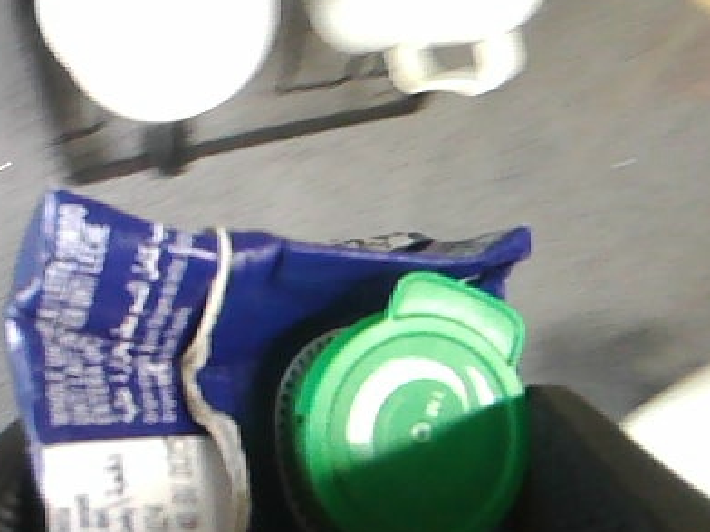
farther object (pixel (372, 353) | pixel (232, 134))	pixel (232, 134)
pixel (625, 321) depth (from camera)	53.9 cm
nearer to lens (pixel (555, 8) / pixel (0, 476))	pixel (0, 476)
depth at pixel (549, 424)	10.7 cm
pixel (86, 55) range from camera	37.4 cm
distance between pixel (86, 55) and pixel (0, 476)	31.2 cm
